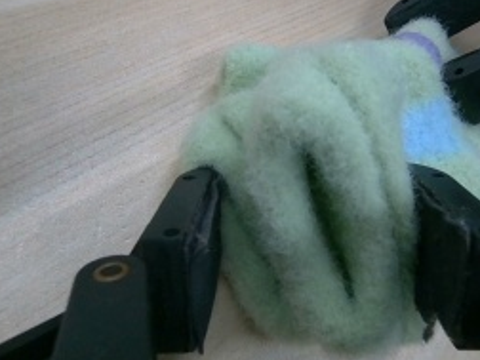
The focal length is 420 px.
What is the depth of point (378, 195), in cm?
8.2
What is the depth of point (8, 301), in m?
0.087
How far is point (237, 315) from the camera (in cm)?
10.7
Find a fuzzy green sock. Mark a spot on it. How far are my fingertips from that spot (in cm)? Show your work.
Where the fingertips would meet: pixel (311, 195), depth ≈ 11.4 cm
Fuzzy green sock: pixel (320, 216), depth ≈ 8.6 cm
Forward = object depth − fingertip depth = 8.6 − 11.4 = -2.8 cm
Right of the fingertips ≈ 0.0 cm
Down from the fingertips ≈ 0.3 cm
Total distance = √(forward² + right² + down²) = √((-2.8)² + 0.0² + 0.3²) = 2.8 cm
